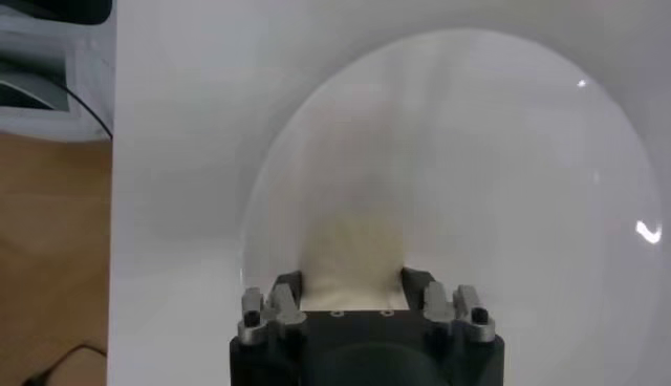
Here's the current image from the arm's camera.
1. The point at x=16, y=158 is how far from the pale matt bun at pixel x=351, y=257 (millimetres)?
1008 millimetres
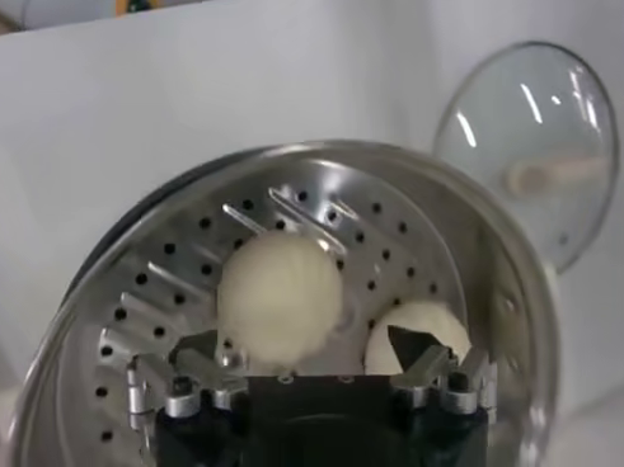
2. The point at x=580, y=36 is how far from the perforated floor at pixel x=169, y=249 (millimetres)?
564 millimetres
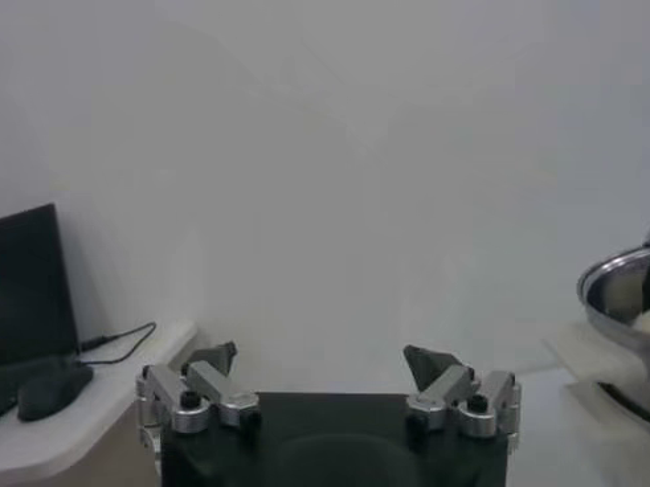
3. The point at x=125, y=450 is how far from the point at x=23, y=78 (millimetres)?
690 millimetres
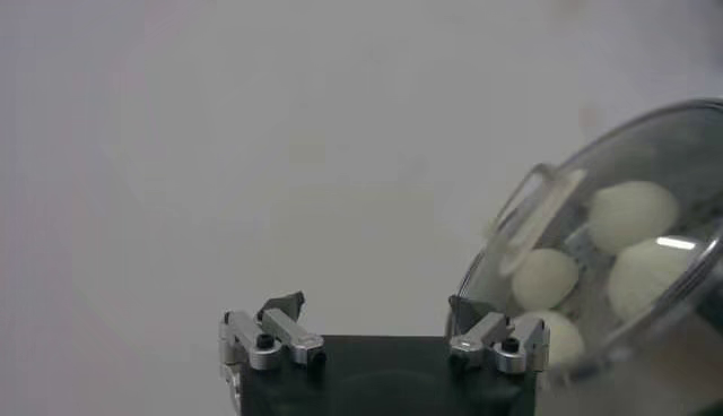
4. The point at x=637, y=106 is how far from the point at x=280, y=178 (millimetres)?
663 millimetres
